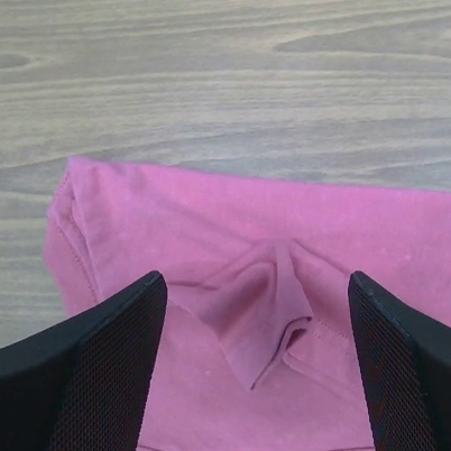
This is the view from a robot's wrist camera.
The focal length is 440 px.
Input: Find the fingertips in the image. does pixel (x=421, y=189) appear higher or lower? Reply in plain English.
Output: Pixel (x=421, y=189) is higher in the image.
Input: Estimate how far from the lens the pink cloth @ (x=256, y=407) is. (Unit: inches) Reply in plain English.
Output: About 8.8 inches.
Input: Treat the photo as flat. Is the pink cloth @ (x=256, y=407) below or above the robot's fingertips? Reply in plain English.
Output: The pink cloth @ (x=256, y=407) appears below the robot's fingertips in the photo.
